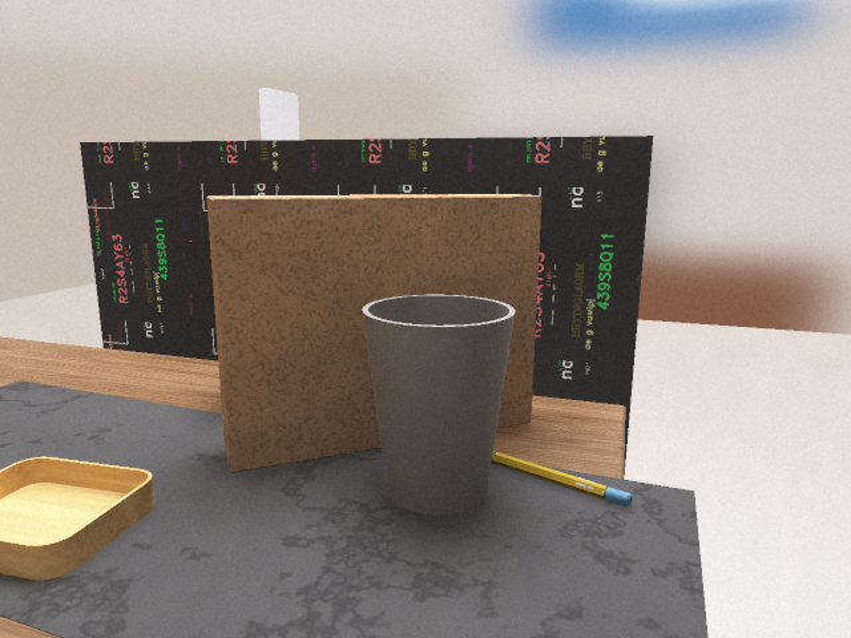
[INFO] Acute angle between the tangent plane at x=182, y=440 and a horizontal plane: 0°
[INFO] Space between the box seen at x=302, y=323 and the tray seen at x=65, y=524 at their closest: 46 mm
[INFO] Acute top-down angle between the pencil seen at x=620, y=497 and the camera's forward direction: 53°
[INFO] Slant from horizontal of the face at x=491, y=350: 83°
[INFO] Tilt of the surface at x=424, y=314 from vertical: 7°
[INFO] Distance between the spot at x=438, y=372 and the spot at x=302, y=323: 108 mm
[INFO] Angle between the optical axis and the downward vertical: 77°
